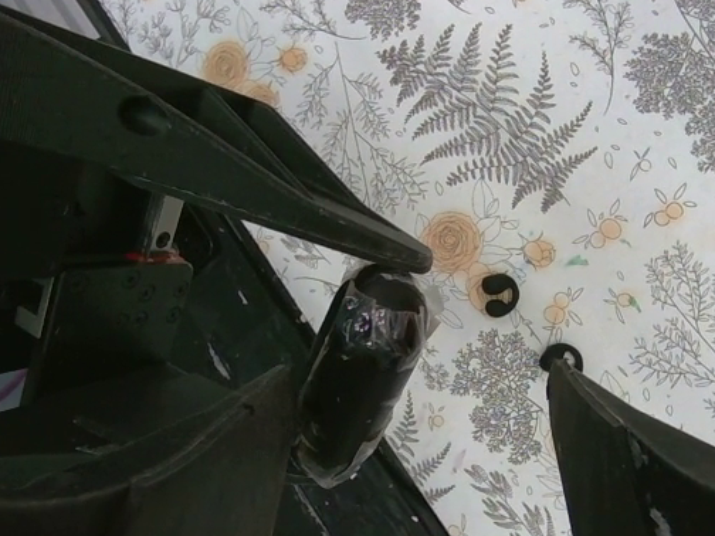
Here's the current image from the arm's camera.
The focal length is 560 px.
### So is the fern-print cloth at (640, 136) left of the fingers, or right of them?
Easy: right.

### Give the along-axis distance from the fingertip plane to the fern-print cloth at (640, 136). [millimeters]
I'd say 206 millimeters.

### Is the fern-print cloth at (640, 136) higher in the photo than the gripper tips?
Yes.

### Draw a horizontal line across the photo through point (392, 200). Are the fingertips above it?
No.

